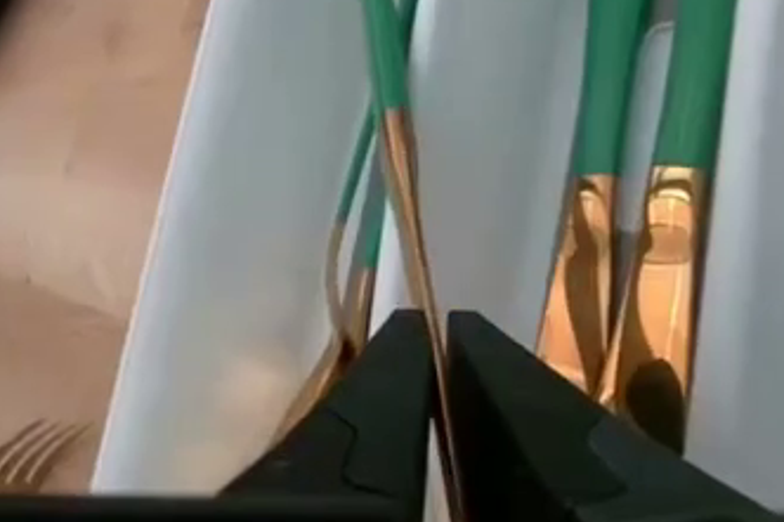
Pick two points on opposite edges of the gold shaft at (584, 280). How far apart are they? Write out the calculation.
Physical size: about 1.1 cm
Edges: (553, 274), (613, 287)
Size in pixels = sqrt((613 - 553)^2 + (287 - 274)^2) = 61 px
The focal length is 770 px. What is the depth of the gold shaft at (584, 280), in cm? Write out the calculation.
Distance = focal length * physical size / size in pixels = 770 * 1.1 / 61 = 13.9 cm
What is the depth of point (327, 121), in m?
0.191
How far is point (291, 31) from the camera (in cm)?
18.7
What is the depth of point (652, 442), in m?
0.068
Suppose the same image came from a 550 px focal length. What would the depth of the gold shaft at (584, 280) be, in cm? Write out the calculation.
Distance = focal length * physical size / size in pixels = 550 * 1.1 / 61 = 9.9 cm
